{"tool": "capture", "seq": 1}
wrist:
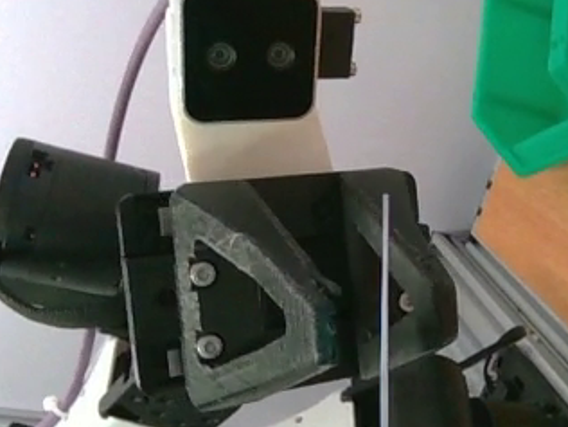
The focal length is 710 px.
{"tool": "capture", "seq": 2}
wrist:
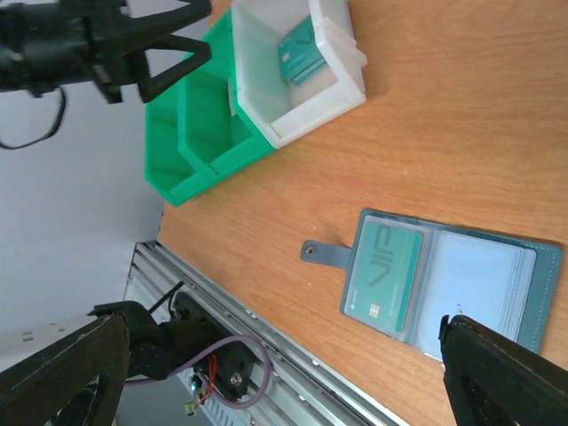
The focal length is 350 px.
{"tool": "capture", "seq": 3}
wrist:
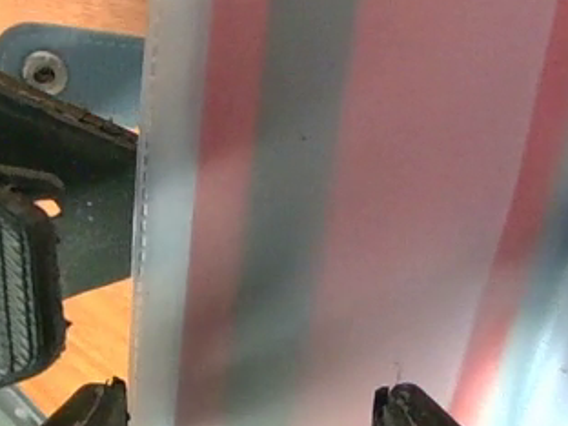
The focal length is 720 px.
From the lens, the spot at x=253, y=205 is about 9 cm away.
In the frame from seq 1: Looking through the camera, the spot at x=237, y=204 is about 19 cm away.
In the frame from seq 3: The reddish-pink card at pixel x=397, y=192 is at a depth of 9 cm.
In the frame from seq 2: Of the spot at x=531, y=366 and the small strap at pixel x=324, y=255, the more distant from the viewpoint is the small strap at pixel x=324, y=255.
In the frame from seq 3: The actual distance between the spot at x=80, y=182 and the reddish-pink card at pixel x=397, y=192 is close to 4 cm.
